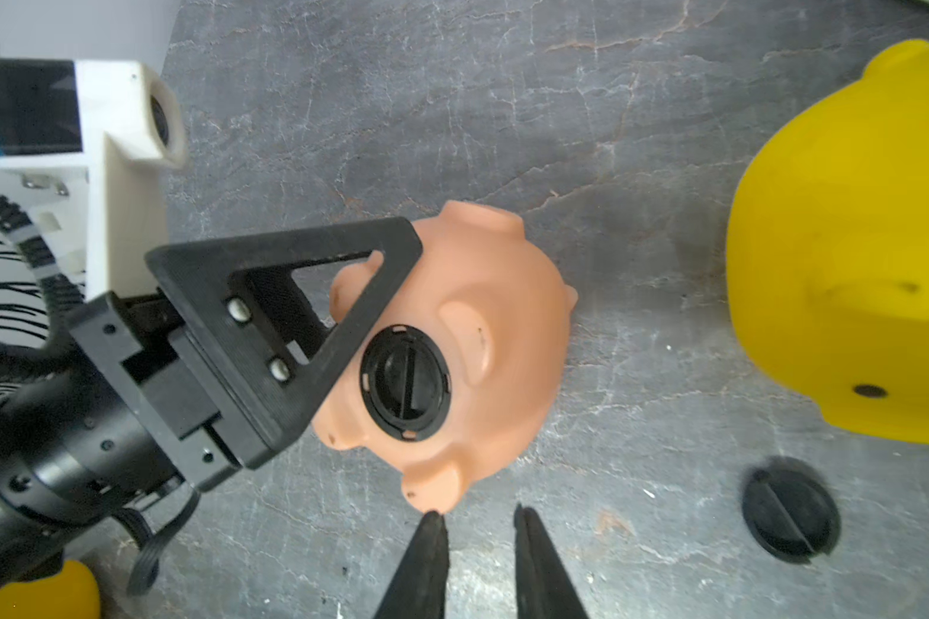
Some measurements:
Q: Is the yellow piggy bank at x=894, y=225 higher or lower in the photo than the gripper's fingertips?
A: higher
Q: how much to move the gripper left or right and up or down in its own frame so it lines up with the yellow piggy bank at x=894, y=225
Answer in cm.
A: 11.3 centimeters to the right; 5.7 centimeters up
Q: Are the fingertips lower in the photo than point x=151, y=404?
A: yes
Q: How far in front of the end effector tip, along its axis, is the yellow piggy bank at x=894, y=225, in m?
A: 0.044 meters
